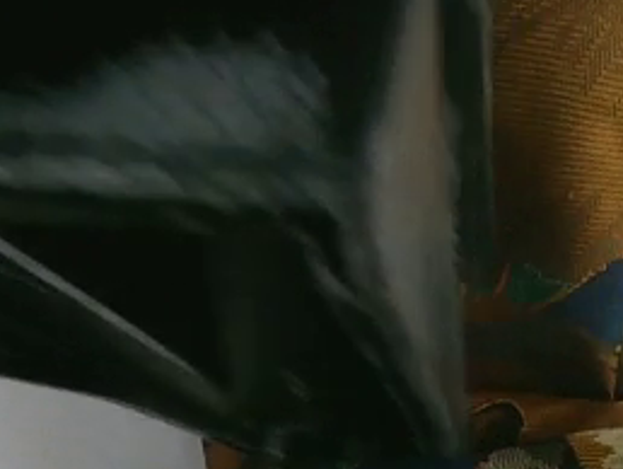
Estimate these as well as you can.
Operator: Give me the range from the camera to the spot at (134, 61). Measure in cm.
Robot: Approximately 5.3 centimeters.
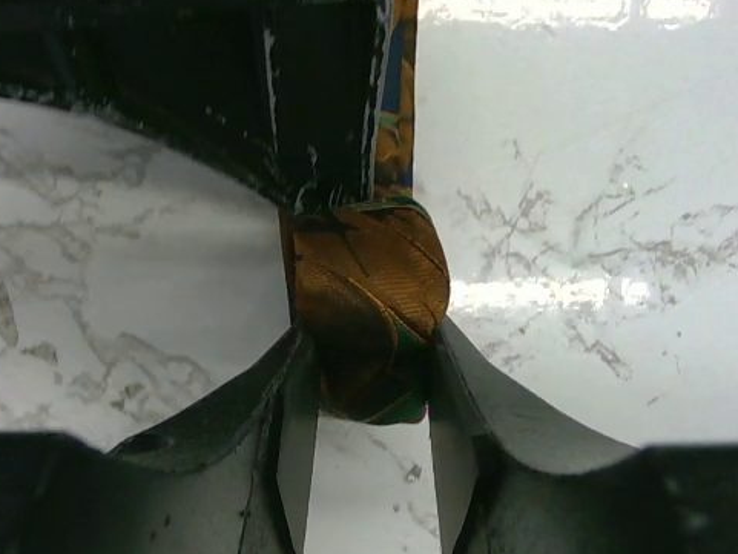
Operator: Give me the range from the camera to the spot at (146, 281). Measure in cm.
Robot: Approximately 19.4 centimeters.
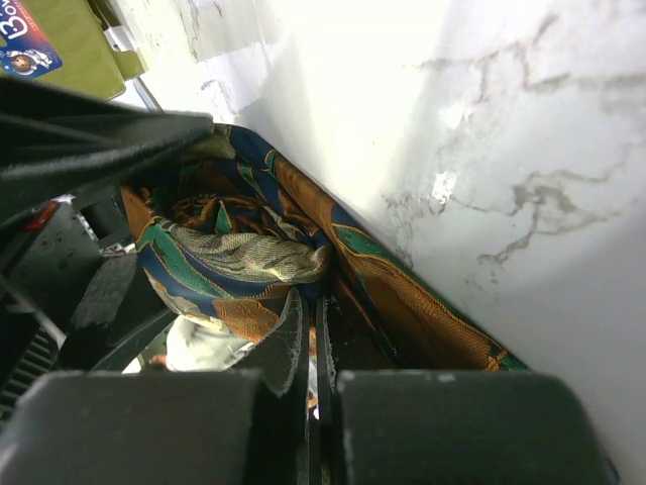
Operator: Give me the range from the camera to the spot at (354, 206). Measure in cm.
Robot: Approximately 10.8 centimeters.
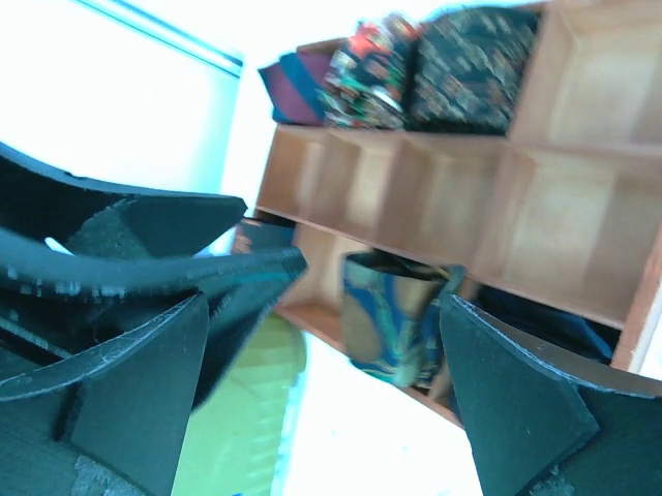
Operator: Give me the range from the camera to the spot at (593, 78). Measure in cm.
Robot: Approximately 24.9 centimeters.
